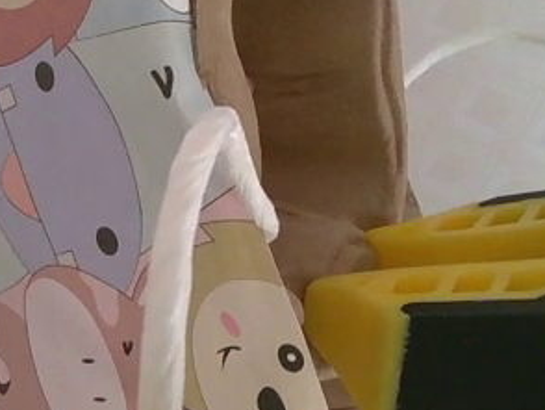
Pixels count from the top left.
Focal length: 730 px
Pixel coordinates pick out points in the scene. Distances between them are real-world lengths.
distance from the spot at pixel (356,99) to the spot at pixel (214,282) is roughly 4 inches
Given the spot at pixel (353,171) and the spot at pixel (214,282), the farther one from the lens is the spot at pixel (353,171).
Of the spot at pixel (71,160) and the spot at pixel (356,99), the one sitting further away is the spot at pixel (356,99).
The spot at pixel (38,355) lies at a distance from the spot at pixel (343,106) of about 5 inches.
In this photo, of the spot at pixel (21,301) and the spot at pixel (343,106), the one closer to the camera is the spot at pixel (21,301).
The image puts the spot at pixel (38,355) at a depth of 6 inches.
